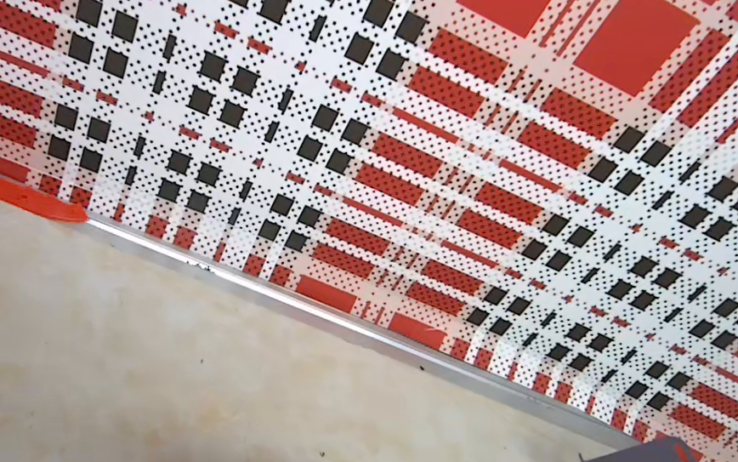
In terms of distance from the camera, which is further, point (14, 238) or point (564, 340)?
point (564, 340)

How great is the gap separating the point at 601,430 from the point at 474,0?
504 mm

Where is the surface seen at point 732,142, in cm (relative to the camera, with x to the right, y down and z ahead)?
(32.3, -7.6, 56.0)

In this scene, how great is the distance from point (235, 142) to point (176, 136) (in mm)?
57

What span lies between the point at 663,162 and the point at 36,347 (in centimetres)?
56.1

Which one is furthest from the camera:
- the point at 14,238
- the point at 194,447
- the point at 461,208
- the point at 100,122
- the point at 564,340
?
the point at 564,340

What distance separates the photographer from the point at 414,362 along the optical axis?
2.079 feet

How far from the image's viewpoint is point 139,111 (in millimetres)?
509

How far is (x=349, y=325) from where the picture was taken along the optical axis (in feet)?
2.104

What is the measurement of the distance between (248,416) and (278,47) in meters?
0.289

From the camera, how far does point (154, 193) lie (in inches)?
22.07

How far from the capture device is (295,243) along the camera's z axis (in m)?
0.607

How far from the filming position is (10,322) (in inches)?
15.76

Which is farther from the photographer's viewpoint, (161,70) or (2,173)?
(2,173)

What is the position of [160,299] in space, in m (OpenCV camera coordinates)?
(-0.187, 0.056, 0.492)

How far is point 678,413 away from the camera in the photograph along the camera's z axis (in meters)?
0.750

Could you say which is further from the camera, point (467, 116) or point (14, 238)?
point (467, 116)

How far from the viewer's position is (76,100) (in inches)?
19.60

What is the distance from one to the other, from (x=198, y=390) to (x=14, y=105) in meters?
0.303

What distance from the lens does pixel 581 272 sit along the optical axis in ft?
2.110

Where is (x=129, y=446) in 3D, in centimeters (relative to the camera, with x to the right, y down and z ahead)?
(-16.7, 13.9, 38.4)

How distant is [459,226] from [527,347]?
0.188 m

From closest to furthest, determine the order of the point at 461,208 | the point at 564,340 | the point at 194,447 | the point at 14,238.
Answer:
1. the point at 194,447
2. the point at 14,238
3. the point at 461,208
4. the point at 564,340
